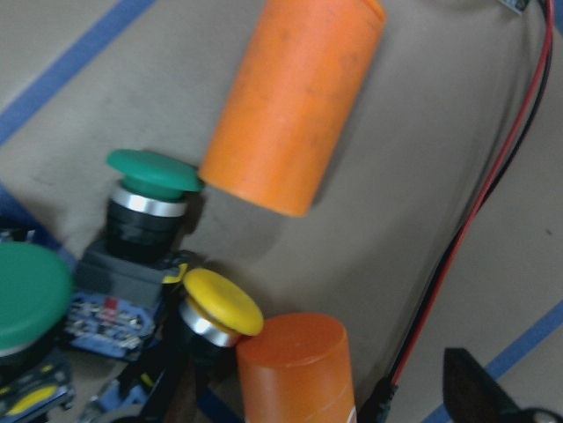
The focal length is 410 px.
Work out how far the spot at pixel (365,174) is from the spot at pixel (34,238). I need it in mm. Looks like 151 millimetres.
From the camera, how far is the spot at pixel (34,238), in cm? Roughly 18.0 centimetres.
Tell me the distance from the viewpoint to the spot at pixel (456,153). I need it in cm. The spot at pixel (456,153) sits about 18.9 centimetres away.
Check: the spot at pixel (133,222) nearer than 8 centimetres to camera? no
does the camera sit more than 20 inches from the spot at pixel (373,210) no
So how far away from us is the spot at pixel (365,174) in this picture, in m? Somewhere near 0.187 metres.
